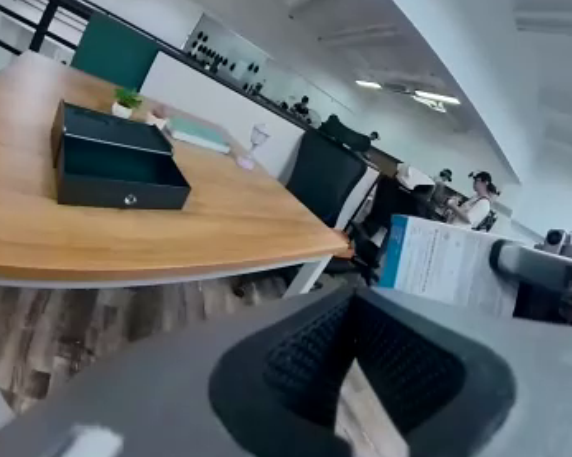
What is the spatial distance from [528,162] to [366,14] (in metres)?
4.016

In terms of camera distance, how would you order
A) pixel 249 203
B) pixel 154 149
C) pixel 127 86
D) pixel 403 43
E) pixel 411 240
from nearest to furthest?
pixel 411 240, pixel 154 149, pixel 249 203, pixel 127 86, pixel 403 43

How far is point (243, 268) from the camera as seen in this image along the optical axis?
0.527 m

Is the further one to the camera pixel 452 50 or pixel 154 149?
pixel 452 50

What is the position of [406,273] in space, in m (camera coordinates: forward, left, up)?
(0.161, -0.080, -0.034)

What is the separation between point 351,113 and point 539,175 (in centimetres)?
449.3

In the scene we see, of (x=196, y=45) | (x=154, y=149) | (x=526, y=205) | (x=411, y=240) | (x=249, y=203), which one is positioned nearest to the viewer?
(x=411, y=240)

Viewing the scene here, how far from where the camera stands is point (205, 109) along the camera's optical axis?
128.9 cm

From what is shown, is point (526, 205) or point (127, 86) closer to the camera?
point (127, 86)

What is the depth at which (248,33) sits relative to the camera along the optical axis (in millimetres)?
4833

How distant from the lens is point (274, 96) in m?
6.148

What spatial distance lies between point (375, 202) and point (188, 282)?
4.734 feet

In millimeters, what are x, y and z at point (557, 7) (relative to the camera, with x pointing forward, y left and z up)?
(813, -2540, 1993)

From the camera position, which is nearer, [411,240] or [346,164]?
[411,240]

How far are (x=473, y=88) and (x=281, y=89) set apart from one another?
5.274m

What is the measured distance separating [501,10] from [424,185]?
90.68 inches

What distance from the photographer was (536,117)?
94.47 inches

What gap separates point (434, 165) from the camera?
15.035 ft

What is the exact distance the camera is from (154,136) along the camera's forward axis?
565 mm

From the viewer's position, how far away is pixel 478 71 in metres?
1.700

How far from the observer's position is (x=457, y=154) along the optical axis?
4.181 meters

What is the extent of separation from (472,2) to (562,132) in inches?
127.49

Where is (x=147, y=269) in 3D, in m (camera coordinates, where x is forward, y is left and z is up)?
(0.371, 0.203, -0.066)
